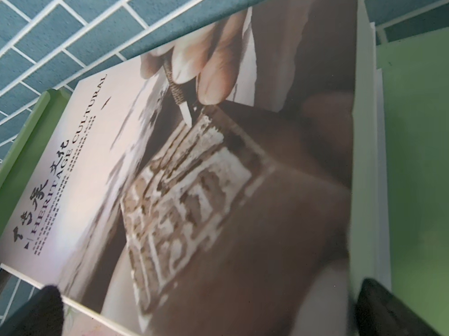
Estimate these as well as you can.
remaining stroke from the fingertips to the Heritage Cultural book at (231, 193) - 0.037 m
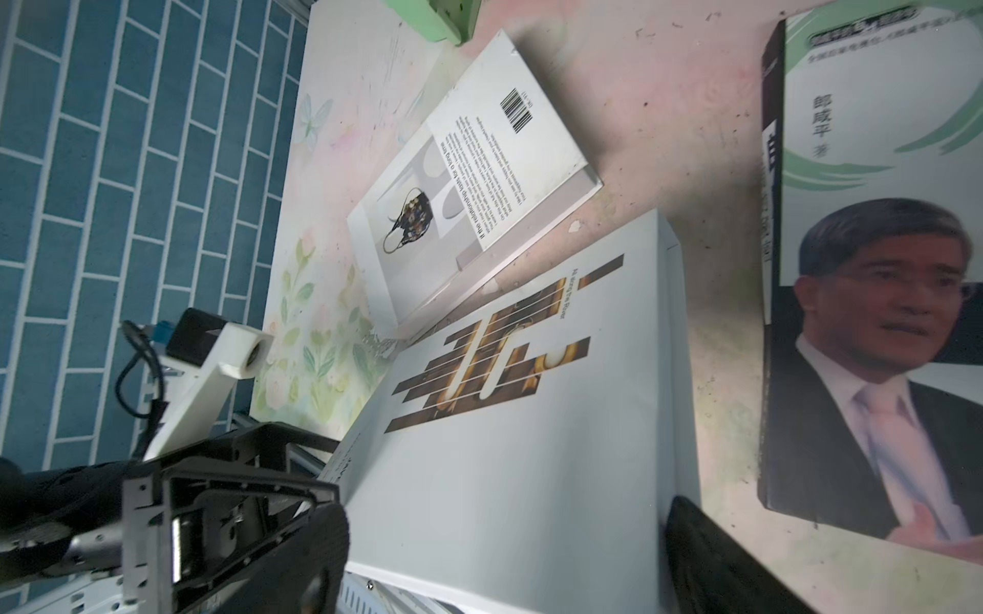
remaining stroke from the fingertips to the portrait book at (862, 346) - 0.090 m
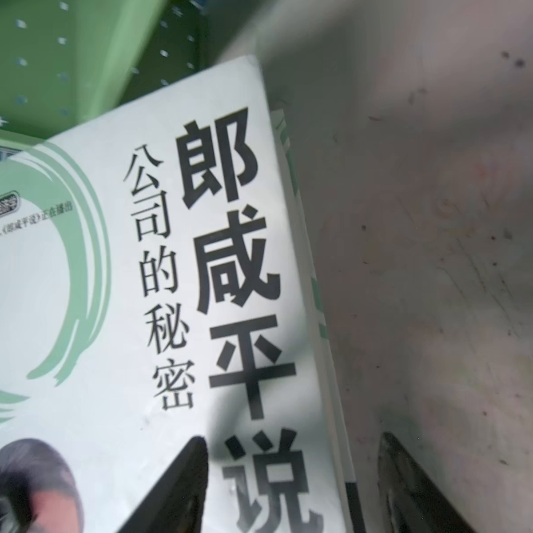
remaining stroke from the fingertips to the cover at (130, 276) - 0.041 m
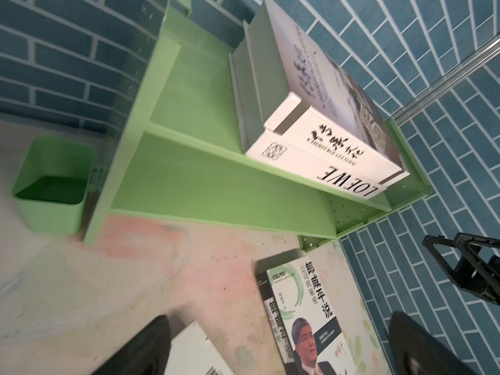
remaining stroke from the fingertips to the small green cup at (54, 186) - 0.248 m
